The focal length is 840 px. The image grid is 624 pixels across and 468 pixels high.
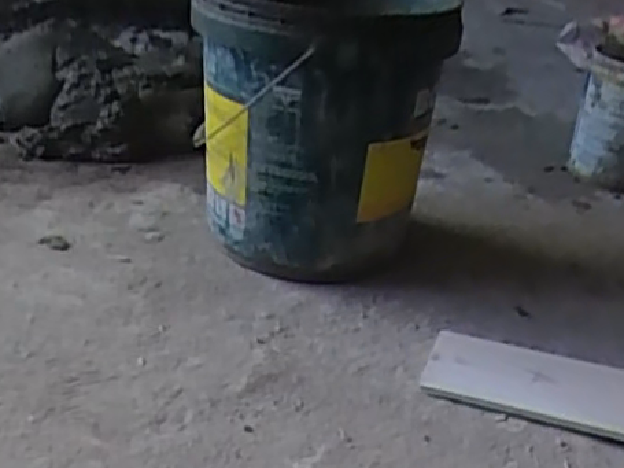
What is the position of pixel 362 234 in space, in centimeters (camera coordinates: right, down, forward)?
(5.8, 0.0, 96.0)

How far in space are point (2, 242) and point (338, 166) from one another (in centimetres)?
41.1

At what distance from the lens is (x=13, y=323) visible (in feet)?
2.817

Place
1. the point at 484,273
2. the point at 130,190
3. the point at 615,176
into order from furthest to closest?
1. the point at 615,176
2. the point at 130,190
3. the point at 484,273

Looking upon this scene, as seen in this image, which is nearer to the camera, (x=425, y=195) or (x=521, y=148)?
(x=425, y=195)

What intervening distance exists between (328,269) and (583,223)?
0.443 m

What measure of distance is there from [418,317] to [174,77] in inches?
23.66

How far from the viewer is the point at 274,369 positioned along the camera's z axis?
832mm

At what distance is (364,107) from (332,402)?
0.300 m

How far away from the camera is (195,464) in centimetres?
72.1

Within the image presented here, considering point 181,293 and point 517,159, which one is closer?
point 181,293

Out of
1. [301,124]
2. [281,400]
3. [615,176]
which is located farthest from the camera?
[615,176]

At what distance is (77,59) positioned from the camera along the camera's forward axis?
50.91 inches

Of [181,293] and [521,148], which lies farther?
[521,148]

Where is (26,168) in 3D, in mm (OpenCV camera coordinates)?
(-398, -92, 1178)

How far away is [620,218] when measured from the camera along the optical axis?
4.031ft

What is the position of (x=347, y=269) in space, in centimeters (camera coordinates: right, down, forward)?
(4.1, 4.1, 97.4)

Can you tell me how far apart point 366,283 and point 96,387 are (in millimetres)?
346

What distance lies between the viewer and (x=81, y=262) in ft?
3.178

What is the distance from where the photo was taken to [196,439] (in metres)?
0.749

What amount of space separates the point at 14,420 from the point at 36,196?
43.2cm

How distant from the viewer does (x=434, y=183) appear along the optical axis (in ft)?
4.083

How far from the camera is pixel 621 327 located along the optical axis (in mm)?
938
